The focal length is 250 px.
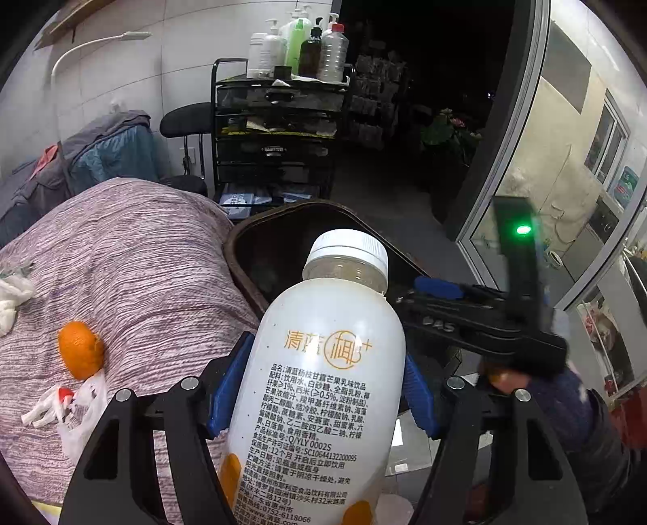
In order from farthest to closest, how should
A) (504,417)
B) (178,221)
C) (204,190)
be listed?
(204,190)
(178,221)
(504,417)

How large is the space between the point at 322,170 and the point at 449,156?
1.44m

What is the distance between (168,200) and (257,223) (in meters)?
0.13

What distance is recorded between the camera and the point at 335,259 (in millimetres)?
114

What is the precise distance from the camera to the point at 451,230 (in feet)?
4.96

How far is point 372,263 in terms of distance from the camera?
0.375 ft

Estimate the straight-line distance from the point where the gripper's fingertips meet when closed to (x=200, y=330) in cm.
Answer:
9.1

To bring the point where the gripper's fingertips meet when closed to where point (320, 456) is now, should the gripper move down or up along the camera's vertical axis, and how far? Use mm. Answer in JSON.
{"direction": "down", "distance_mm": 22}

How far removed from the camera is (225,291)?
0.20 meters

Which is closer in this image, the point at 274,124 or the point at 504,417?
the point at 504,417

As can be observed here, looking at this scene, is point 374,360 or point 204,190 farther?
point 204,190

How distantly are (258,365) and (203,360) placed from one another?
0.273 ft

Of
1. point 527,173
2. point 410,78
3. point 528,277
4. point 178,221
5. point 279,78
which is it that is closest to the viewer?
point 528,277

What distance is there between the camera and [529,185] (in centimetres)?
111.3

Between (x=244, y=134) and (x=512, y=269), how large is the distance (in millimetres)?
640

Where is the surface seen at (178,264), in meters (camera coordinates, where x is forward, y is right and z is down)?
(0.191, -0.128, -0.006)

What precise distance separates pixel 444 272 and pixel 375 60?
87.95 inches

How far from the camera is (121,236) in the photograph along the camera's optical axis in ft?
0.64

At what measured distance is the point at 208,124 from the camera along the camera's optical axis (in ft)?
2.37

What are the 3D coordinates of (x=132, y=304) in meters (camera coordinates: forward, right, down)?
(0.156, -0.156, 0.027)

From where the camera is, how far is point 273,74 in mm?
470

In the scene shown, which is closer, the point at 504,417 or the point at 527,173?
the point at 504,417

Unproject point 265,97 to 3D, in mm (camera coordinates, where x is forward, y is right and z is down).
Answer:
(478, -142, -417)

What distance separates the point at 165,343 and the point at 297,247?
0.966ft

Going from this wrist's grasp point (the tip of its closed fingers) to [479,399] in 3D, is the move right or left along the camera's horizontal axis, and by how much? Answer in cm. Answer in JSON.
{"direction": "right", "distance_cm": 5.1}

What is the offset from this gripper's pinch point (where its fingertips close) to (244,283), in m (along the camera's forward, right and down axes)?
(0.121, -0.084, -0.022)

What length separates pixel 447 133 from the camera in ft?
4.81
